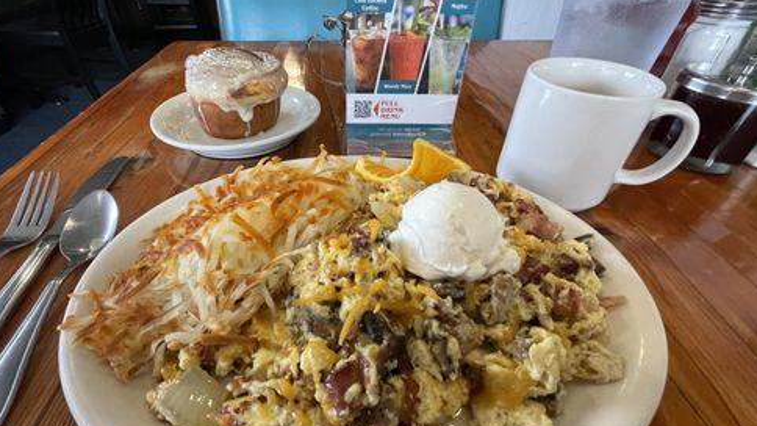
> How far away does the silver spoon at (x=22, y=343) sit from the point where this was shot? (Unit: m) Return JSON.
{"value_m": 0.273}
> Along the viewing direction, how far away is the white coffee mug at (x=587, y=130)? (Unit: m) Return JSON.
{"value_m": 0.333}
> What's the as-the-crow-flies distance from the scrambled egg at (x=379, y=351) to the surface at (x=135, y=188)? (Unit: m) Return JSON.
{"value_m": 0.264}
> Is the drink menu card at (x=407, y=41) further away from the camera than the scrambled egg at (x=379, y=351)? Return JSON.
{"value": true}
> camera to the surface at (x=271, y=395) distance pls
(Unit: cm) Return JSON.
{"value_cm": 23.3}
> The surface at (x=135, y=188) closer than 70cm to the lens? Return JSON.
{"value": true}
